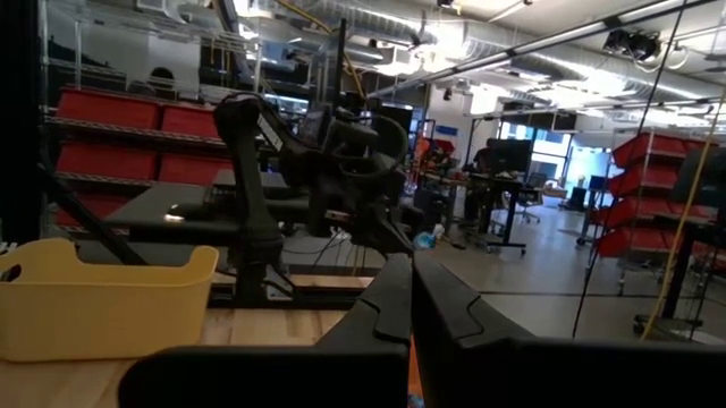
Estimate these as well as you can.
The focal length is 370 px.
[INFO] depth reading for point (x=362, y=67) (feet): 18.2
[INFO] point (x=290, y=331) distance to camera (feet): 2.1
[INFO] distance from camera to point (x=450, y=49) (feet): 16.1
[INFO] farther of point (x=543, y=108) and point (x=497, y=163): point (x=543, y=108)
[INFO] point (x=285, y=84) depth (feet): 16.5
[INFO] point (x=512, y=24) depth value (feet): 14.8
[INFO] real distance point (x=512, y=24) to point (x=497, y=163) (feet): 5.6
